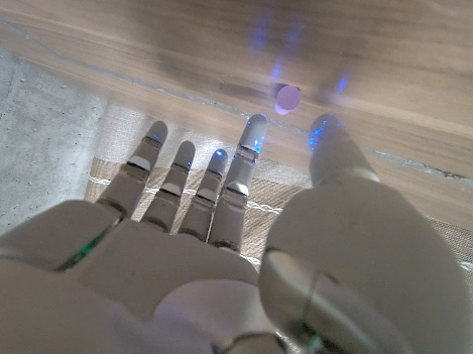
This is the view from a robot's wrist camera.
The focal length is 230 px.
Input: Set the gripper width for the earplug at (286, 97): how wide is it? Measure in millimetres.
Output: approximately 15 mm
